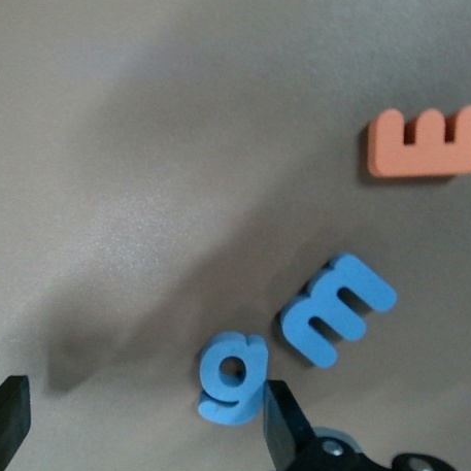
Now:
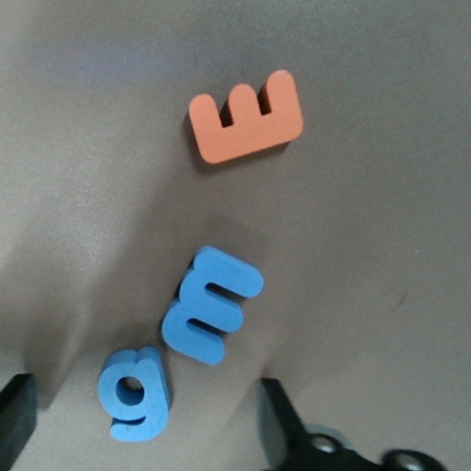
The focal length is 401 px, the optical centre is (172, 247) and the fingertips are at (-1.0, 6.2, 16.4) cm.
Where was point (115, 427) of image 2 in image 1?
[206, 404]
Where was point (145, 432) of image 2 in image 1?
[233, 417]
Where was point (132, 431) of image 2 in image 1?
[220, 412]
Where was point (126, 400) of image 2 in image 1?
[225, 380]
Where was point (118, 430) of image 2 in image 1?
[207, 407]
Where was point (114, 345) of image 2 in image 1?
[226, 324]
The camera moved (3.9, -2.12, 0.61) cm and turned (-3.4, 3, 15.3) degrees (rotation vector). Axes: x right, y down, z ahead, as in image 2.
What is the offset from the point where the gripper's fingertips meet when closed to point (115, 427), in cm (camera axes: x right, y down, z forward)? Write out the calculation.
Match in image 1: (206, 404)
Lens distortion: small
With the camera's turn undone = (206, 404) rotated by (3.4, -3, -15.3) degrees = (221, 365)
Shift in x = 221 - 115 = 106 px
Pixels from centre = 221 - 172 = 49 px
Depth = (focal length · move right - pixels from centre · move ahead) / shift = (401 · 3.9 - 49 · 0.61) / 106 = (1563.9 - 29.89) / 106 = 1534.01 / 106 = 14.5 cm
Right of the camera = (x - centre x) · depth / focal length = (115 - 172) · 14.5 / 401 = -2.1 cm
Down from the camera = (y - centre y) · depth / focal length = (427 - 247) · 14.5 / 401 = 6.5 cm
Offset = (right, down, depth) - fingertips = (-2.1, 6.5, 14.5) - (-1.0, 6.2, 16.4) = (-1.1, 0.3, -1.9) cm
If I closed now, would that point be between the fingertips? yes
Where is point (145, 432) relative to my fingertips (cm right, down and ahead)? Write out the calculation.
Match in image 1: (233, 417)
Lens distortion: small
With the camera's turn undone = (233, 417) rotated by (3.4, -3, -15.3) degrees = (249, 370)
Shift in x = 249 - 145 = 104 px
Pixels from centre = 249 - 172 = 77 px
Depth = (focal length · move right - pixels from centre · move ahead) / shift = (401 · 3.9 - 77 · 0.61) / 104 = (1563.9 - 46.97) / 104 = 1516.93 / 104 = 14.6 cm
Right of the camera = (x - centre x) · depth / focal length = (145 - 172) · 14.6 / 401 = -1.0 cm
Down from the camera = (y - centre y) · depth / focal length = (432 - 247) · 14.6 / 401 = 6.7 cm
Offset = (right, down, depth) - fingertips = (-1.0, 6.7, 14.6) - (-1.0, 6.2, 16.4) = (0.0, 0.5, -1.8) cm
If I closed now, would that point be between the fingertips? yes
